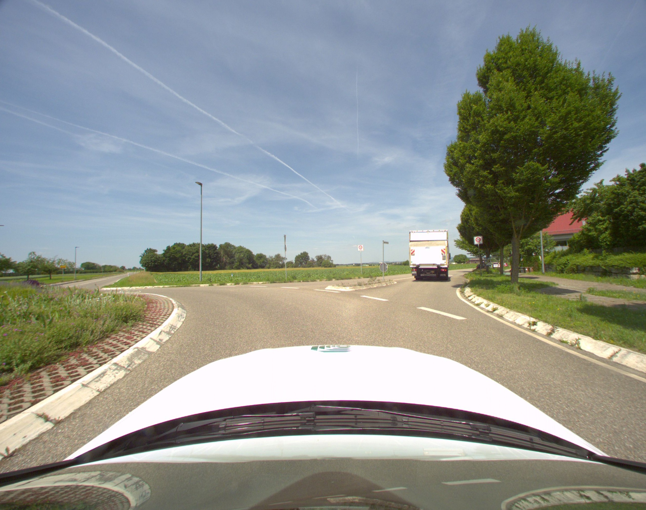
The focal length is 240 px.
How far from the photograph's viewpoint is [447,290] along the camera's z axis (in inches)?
451

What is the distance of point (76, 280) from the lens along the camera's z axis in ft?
195

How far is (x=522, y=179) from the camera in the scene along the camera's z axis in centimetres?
763

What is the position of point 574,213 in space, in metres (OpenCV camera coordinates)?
(21.16, -3.39, 20.72)

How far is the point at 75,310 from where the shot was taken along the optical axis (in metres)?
4.60

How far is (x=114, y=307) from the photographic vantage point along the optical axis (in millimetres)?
5204

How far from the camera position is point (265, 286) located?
52.8ft

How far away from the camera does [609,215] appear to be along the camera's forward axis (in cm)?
1544

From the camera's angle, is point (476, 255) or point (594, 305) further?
point (476, 255)

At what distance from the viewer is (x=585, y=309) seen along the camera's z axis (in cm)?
578

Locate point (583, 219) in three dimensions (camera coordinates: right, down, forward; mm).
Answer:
(23084, -3035, 21843)

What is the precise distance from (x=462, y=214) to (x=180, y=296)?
24956 millimetres

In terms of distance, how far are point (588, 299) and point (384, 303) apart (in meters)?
6.37

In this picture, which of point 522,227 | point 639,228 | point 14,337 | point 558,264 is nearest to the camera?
point 14,337

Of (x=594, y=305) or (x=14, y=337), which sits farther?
(x=594, y=305)

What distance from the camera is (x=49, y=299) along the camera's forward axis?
5109mm

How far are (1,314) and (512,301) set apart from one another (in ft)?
35.2

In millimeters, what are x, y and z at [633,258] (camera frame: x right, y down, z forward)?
(16562, 249, 13094)

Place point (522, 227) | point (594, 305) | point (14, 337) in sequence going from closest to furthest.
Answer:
point (14, 337) → point (594, 305) → point (522, 227)

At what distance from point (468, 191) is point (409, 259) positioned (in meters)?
7.88

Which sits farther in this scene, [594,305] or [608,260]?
[608,260]

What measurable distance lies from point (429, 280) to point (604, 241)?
12.5 metres

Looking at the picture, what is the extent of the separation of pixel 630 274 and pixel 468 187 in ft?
38.4
